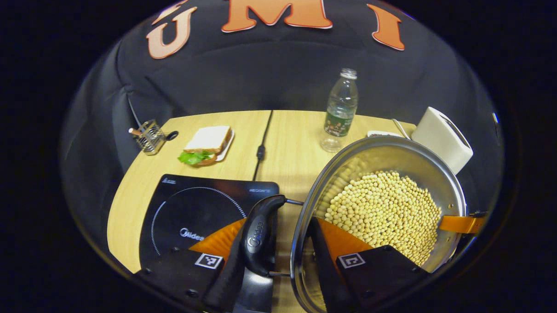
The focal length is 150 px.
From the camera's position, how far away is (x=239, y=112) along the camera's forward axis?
51.0 centimetres

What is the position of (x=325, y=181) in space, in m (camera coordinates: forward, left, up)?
(0.138, -0.046, -0.028)

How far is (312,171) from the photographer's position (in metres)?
0.30

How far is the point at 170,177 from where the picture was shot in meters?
0.24

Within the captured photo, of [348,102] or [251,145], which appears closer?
[348,102]

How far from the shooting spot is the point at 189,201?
0.672 feet

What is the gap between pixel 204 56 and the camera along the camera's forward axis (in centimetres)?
36.5

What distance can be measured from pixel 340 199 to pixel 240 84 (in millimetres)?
511

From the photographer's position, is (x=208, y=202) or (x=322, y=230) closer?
(x=322, y=230)

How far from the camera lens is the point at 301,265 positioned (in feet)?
0.28

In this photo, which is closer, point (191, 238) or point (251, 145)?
point (191, 238)

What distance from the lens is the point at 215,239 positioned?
0.307 ft

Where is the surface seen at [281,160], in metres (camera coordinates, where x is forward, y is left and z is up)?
(0.327, -0.006, -0.010)

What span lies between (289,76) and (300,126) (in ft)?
0.68

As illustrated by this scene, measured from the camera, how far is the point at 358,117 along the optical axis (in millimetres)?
461

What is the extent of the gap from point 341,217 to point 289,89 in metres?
0.47

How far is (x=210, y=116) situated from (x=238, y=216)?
0.46 metres

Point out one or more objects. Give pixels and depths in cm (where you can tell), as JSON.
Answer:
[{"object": "plastic water bottle", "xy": [339, 111]}, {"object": "black induction cooktop", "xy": [192, 216], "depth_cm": 18.5}, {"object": "plate", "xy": [223, 152], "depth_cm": 33.2}, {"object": "small wire basket", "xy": [150, 137]}, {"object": "pot", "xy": [376, 151], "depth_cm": 16.9}]
